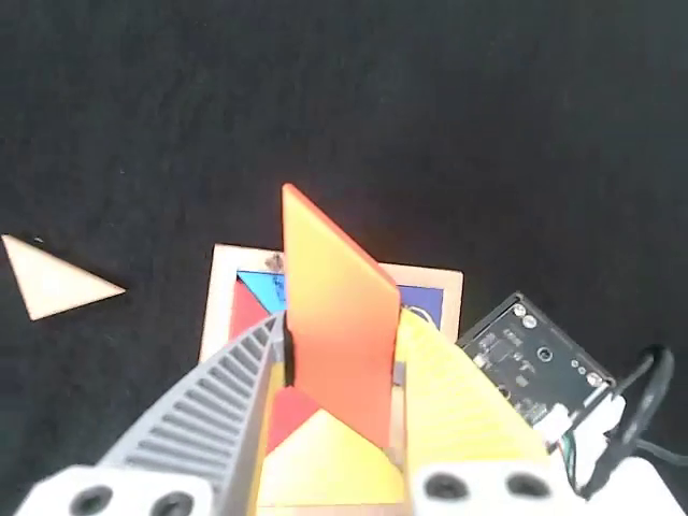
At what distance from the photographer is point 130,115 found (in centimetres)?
21.0

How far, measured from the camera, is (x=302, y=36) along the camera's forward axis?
9.09 inches

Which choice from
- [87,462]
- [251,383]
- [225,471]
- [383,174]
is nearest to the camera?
[225,471]

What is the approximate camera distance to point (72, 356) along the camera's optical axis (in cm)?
20.1

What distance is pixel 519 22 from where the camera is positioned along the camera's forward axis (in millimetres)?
257

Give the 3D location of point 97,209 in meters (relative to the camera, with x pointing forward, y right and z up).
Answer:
(0.205, -0.098, 0.018)

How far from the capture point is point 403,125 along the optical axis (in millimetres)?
240

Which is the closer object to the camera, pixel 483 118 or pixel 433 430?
pixel 433 430

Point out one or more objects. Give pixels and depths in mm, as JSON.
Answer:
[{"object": "orange parallelogram", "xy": [332, 311], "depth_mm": 123}, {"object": "plain wood triangle", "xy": [56, 286], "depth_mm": 199}]

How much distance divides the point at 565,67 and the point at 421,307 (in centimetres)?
15.3

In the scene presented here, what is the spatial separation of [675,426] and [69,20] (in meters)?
0.370

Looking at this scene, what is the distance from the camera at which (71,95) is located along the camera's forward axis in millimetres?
205

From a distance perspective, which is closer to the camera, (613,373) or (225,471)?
(225,471)

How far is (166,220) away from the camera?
21.2 centimetres

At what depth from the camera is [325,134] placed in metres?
0.232

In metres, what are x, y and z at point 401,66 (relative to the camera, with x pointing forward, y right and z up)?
(0.241, 0.034, 0.091)

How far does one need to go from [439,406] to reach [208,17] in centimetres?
20.0

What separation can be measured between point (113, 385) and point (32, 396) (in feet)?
0.099
